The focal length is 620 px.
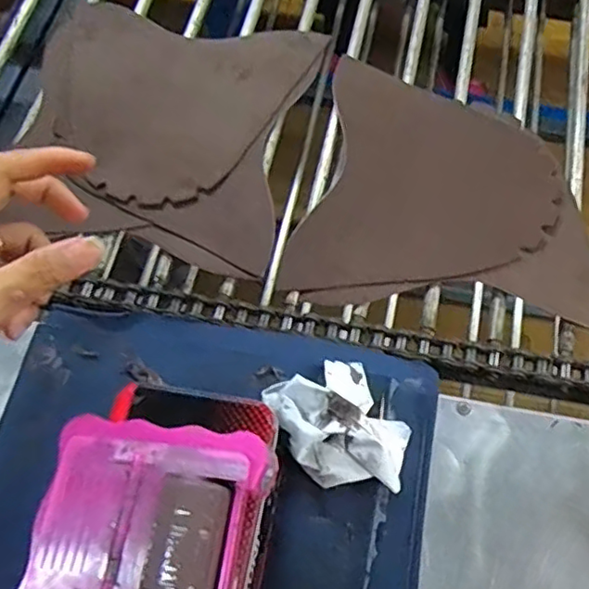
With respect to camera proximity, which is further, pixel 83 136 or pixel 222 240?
pixel 83 136

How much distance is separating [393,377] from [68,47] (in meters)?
0.454

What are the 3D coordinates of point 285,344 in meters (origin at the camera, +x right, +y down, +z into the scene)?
(-0.006, 0.040, 0.490)

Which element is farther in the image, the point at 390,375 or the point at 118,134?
the point at 118,134

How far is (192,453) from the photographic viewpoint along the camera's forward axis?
31.8cm

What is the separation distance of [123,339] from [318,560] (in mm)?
220

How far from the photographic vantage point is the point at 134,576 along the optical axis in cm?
29.4

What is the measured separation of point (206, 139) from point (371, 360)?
252mm

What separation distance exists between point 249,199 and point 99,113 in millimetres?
171

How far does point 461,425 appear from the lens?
0.446 metres

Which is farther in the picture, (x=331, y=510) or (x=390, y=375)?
(x=390, y=375)

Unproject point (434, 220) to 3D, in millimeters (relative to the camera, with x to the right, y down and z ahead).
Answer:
(132, -69, 570)

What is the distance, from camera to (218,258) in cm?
52.8

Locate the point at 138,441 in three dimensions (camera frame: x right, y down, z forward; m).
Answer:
(-0.079, 0.076, 0.322)

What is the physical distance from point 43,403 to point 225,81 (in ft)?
1.103

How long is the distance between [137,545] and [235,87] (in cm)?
43.7

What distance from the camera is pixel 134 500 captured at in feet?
1.016

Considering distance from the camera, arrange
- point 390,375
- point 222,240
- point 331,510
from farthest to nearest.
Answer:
1. point 222,240
2. point 390,375
3. point 331,510

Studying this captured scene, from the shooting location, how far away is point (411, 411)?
44.9 centimetres

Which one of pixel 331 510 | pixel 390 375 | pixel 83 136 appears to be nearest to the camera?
pixel 331 510

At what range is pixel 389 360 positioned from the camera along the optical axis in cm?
48.2

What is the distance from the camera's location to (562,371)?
47.7 centimetres

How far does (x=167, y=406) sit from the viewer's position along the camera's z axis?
0.374m
